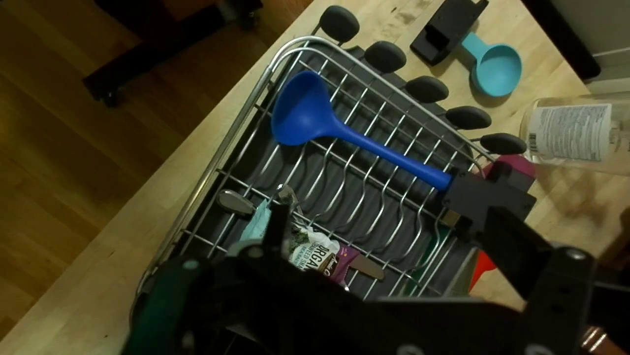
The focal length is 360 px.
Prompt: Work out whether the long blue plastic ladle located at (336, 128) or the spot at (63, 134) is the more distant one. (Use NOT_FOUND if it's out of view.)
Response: The spot at (63, 134).

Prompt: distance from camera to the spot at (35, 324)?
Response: 486 mm.

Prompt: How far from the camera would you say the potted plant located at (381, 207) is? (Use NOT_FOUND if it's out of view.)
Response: NOT_FOUND

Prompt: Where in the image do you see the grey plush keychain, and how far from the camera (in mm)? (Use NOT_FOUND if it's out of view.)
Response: NOT_FOUND

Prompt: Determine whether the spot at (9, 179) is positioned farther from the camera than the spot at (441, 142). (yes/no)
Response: Yes.

